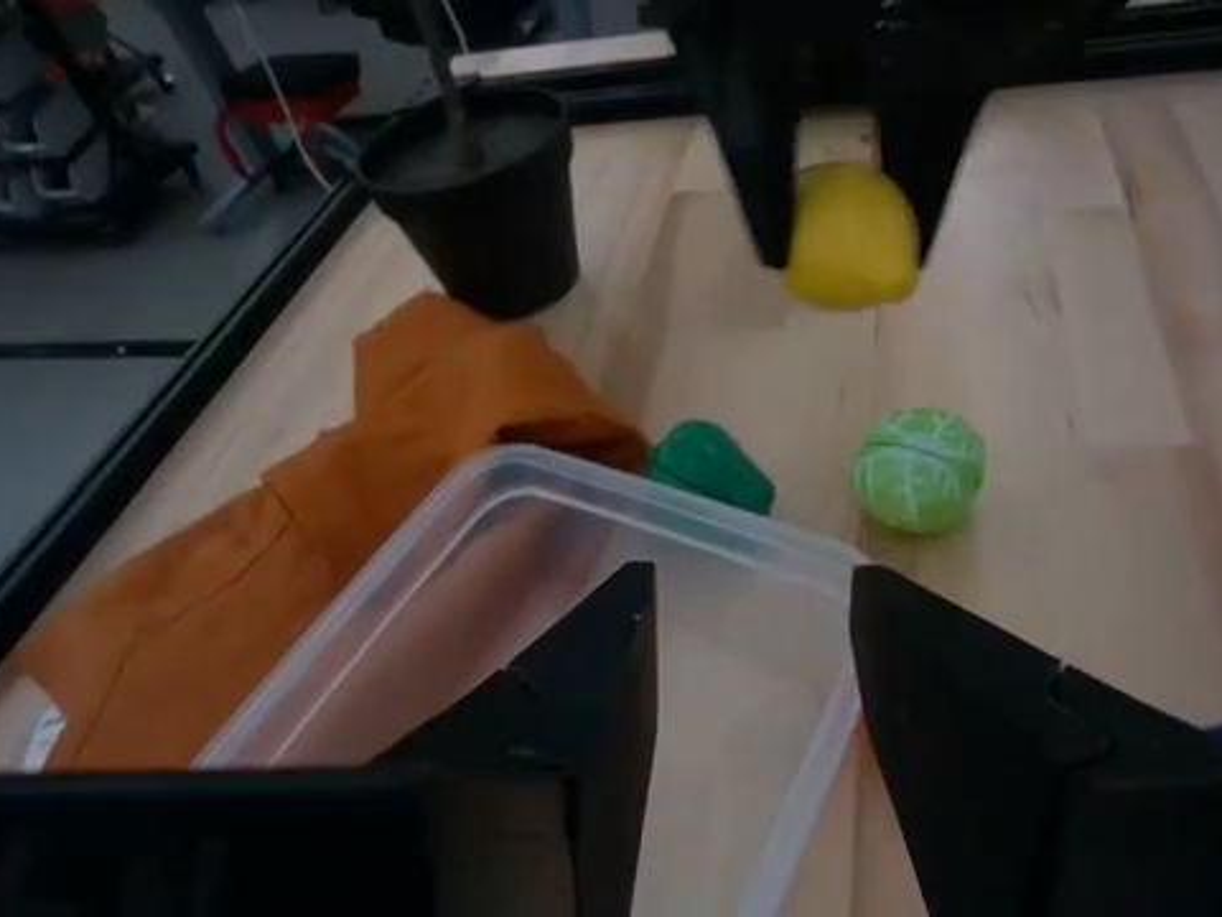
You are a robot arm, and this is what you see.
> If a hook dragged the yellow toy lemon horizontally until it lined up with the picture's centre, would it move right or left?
Left
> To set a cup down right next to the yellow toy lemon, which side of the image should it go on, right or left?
Right
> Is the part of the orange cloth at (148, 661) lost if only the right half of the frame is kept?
Yes
